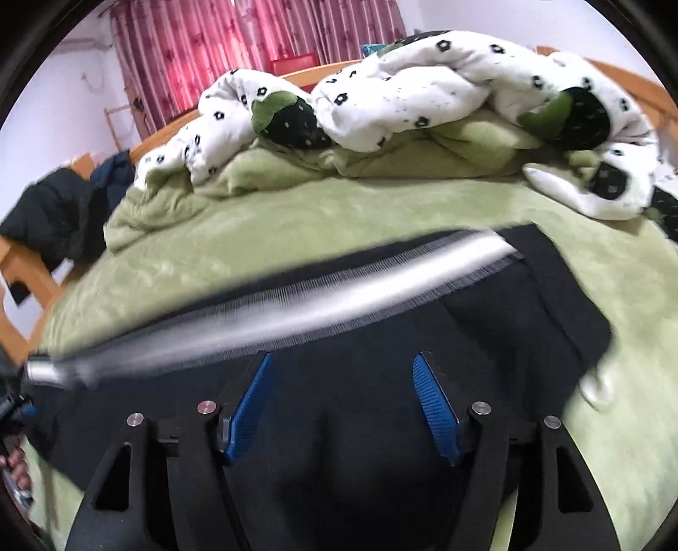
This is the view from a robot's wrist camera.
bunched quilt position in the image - [423, 88]
